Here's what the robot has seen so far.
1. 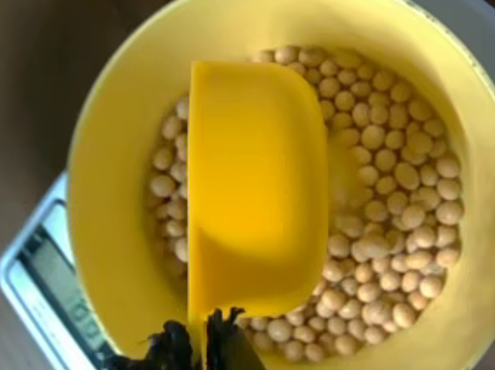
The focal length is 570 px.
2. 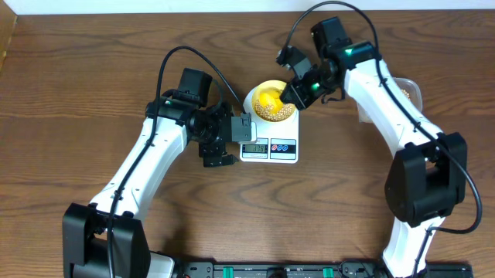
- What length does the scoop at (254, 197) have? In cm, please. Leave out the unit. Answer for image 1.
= 5.7
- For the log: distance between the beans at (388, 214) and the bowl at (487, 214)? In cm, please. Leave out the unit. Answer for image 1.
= 2.7
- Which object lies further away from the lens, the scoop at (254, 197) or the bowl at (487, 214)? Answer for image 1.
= bowl
